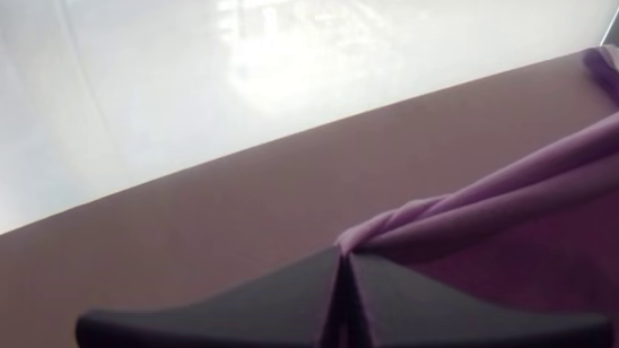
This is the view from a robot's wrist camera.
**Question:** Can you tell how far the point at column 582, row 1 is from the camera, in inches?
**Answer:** Somewhere near 27.2 in.

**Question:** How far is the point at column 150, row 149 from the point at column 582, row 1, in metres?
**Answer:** The distance is about 0.957 m.

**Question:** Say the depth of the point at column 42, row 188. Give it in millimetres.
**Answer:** 452 mm or so.

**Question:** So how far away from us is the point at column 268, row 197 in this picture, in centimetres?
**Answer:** I'd say 35.5 cm.

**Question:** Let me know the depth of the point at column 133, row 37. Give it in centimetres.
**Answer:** It's about 38.5 cm away.

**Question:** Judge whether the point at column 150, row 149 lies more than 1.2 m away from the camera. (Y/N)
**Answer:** N.

